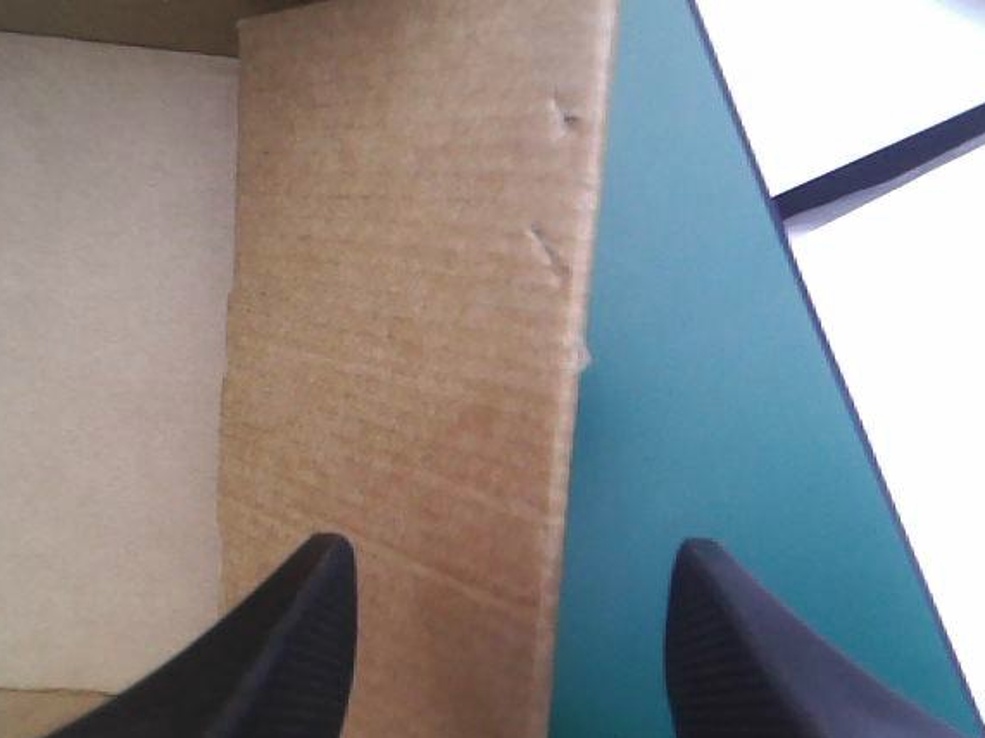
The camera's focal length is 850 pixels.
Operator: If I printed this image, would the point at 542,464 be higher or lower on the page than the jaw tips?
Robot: higher
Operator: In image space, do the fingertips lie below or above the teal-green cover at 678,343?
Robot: below
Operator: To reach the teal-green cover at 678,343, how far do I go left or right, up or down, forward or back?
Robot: 4.1 centimetres to the right, then 0.8 centimetres up, then 9.0 centimetres forward
